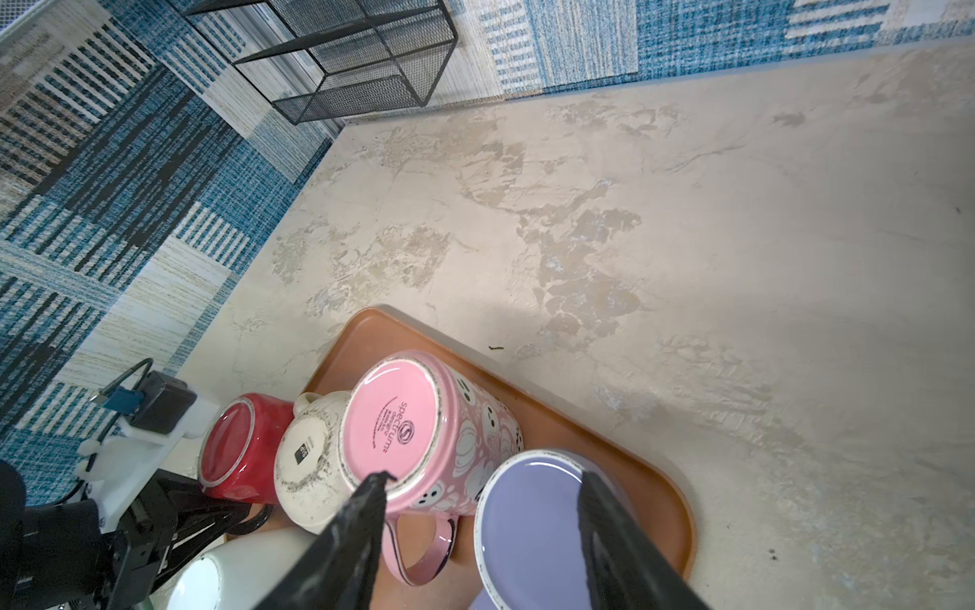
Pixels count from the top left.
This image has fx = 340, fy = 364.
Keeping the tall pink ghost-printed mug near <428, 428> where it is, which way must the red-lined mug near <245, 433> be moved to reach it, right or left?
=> Right.
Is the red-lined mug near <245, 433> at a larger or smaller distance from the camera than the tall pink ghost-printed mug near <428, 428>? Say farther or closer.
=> Farther.
